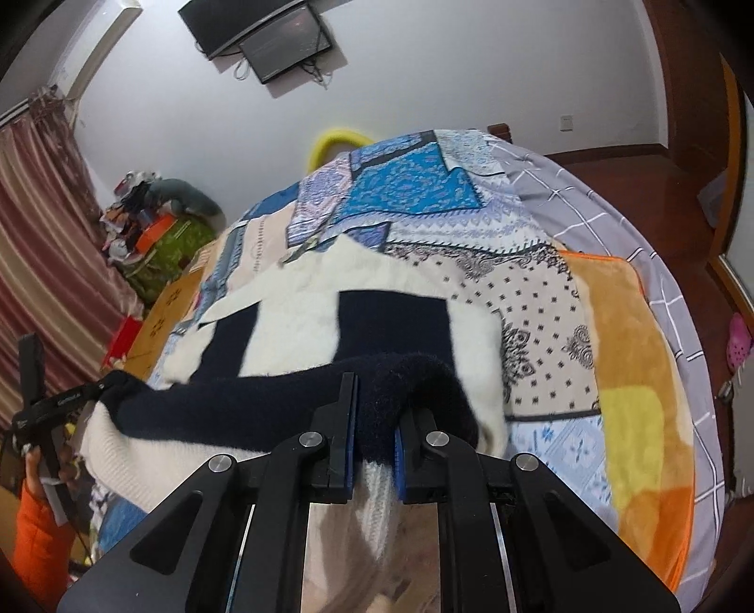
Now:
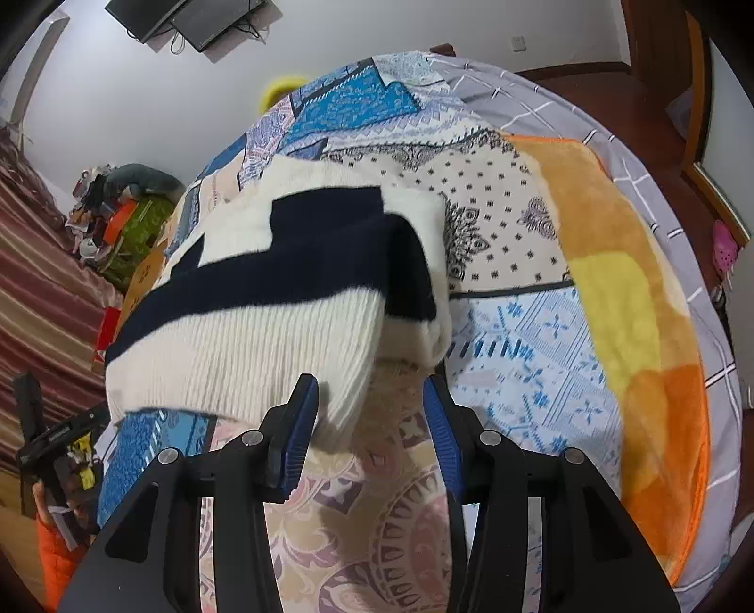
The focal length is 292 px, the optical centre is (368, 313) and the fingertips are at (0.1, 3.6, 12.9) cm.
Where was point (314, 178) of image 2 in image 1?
[380, 274]
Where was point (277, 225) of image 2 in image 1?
[345, 324]
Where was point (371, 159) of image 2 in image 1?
[436, 262]
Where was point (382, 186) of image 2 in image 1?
[447, 300]
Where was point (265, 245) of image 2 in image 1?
[331, 344]
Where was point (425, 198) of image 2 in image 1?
[486, 319]
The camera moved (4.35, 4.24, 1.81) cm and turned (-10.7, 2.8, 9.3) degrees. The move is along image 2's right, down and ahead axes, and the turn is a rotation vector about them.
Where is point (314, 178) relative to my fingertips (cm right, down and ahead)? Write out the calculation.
In image 1: (380, 274)
Lens distortion: too large to triangulate
Depth by eye ≈ 27.8 cm
Right of the camera ≈ -5.7 cm
Down from the camera ≈ -14.1 cm
From the fingertips = (right, down, depth) − fingertips = (-5.7, -14.1, 27.8) − (0.1, 3.6, 12.9) = (-5.8, -17.7, 14.9) cm
Would closing now pinch that exact spot? no
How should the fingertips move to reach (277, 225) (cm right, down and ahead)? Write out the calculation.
In image 1: (345, 324)
Lens distortion: too large to triangulate
Depth by eye ≈ 23.3 cm
Right of the camera ≈ -7.8 cm
Down from the camera ≈ -7.6 cm
From the fingertips = (right, down, depth) − fingertips = (-7.8, -7.6, 23.3) − (0.1, 3.6, 12.9) = (-7.9, -11.2, 10.4) cm
Would closing now pinch that exact spot? no
